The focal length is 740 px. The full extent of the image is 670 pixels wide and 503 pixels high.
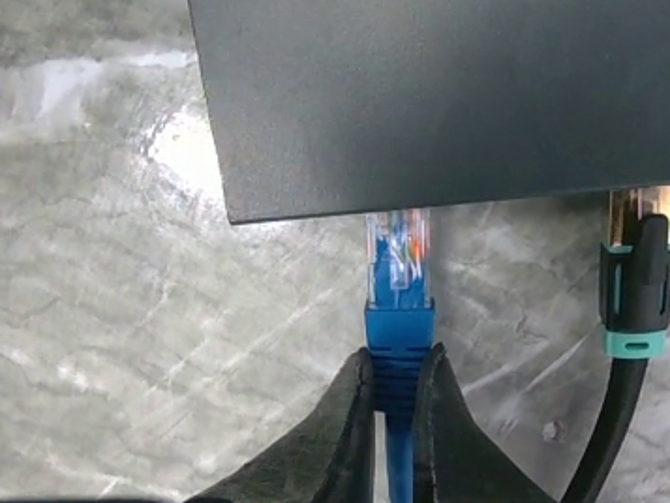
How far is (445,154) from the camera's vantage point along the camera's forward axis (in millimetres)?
116

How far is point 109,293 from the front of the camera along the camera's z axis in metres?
0.161

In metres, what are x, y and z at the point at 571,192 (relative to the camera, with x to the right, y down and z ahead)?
(0.038, -0.009, 0.114)

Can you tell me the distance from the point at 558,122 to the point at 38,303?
114 millimetres

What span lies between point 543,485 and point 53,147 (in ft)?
0.408

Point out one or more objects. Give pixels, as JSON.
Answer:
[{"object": "blue cable", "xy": [396, 329]}, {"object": "black cable", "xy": [637, 293]}]

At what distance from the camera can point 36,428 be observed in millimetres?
174

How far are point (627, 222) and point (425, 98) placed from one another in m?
0.043

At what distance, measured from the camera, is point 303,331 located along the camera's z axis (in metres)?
0.157

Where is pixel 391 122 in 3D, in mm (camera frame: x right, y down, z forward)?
(9, -20, 116)

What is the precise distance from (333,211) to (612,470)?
8.8 centimetres

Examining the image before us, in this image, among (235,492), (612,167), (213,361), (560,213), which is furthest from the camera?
(213,361)

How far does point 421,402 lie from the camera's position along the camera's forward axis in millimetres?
114

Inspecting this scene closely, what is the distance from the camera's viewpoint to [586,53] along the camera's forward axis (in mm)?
108

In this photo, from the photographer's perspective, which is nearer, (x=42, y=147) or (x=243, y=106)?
(x=243, y=106)

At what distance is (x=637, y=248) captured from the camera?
0.125 meters

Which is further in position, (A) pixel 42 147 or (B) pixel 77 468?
(B) pixel 77 468

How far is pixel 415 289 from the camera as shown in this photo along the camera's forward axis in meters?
0.142
